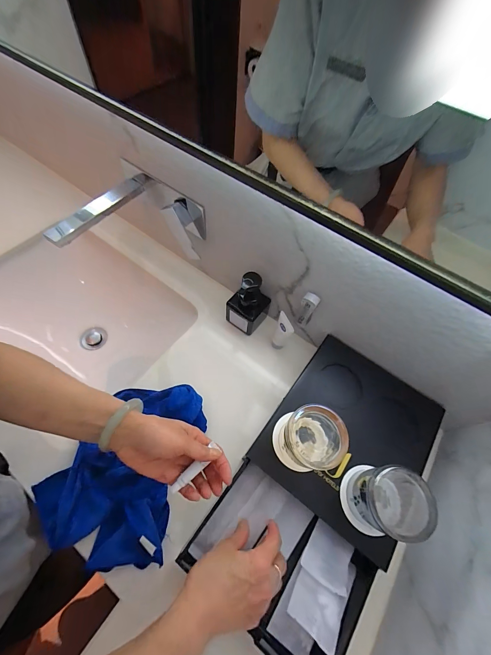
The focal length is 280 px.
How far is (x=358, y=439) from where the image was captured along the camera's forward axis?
1.518ft

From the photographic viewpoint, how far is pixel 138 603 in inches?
14.87

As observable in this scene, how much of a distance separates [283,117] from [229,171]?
1.162 ft

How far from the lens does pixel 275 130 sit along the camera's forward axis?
594 mm

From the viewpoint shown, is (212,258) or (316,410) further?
(212,258)

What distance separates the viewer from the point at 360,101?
509 mm

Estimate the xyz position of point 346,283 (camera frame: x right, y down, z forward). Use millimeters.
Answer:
(151, -66, 414)

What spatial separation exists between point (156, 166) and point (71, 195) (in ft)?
2.86

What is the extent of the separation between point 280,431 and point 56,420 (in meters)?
0.30

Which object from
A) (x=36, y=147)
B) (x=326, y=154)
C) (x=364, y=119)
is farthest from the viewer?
(x=36, y=147)

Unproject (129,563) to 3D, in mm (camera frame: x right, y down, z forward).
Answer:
(-160, 324, 381)

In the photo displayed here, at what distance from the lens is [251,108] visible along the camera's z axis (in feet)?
1.81

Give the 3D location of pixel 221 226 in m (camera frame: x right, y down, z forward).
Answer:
(-0.045, -0.188, 0.518)

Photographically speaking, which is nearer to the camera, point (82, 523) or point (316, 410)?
point (316, 410)

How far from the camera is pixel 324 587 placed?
14.58 inches

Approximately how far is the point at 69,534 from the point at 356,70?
0.86 meters

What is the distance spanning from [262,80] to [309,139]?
0.15 metres

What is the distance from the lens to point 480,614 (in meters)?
0.28

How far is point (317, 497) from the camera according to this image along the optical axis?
15.58 inches

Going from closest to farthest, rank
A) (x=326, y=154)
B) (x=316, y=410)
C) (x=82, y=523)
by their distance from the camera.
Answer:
(x=316, y=410) < (x=82, y=523) < (x=326, y=154)

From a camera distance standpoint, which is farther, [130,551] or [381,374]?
[381,374]

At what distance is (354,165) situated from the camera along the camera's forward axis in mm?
646

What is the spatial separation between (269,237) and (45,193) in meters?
1.18
